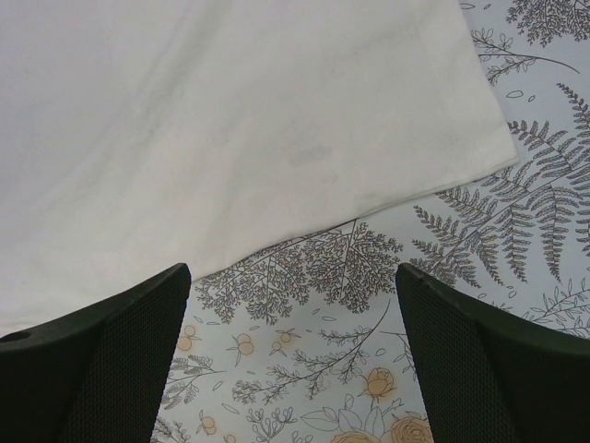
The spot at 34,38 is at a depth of 10.9in.
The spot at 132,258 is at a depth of 10.5in.
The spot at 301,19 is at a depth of 9.1in.
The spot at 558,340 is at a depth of 2.9in.
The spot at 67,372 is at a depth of 2.8in.
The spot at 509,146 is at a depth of 8.2in.
